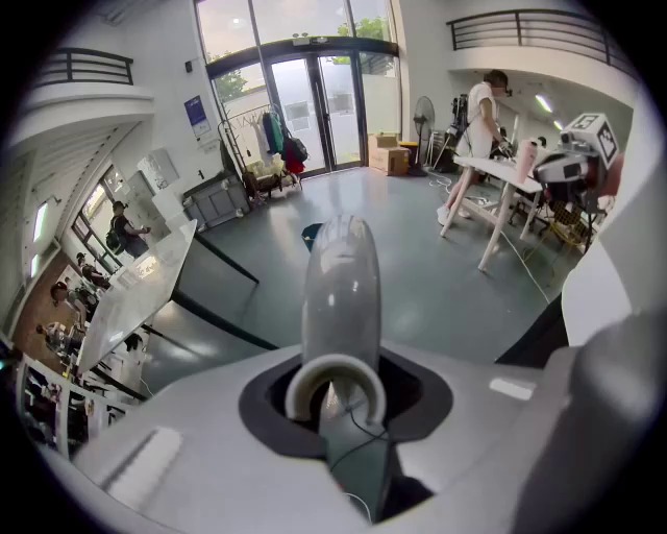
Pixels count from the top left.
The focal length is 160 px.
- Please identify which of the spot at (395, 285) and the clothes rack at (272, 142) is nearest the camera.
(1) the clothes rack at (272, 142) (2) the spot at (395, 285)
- (2)
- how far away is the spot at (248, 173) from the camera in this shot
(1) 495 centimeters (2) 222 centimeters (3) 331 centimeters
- (2)
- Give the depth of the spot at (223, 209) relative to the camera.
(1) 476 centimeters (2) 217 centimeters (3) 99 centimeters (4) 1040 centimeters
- (2)
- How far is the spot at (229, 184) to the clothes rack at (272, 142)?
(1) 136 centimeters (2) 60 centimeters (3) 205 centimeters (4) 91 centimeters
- (4)
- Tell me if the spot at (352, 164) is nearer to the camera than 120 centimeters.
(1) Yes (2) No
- (2)
